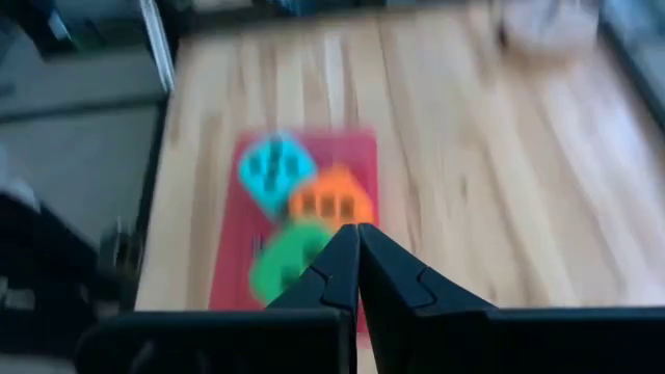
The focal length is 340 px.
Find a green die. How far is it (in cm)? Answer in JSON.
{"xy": [292, 249], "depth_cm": 28.5}
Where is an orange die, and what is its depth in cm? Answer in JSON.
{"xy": [330, 198], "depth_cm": 38.2}
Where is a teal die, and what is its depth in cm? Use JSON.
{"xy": [277, 165], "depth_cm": 41.0}
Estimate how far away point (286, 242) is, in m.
0.290
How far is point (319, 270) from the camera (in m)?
0.073
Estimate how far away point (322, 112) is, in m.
0.538
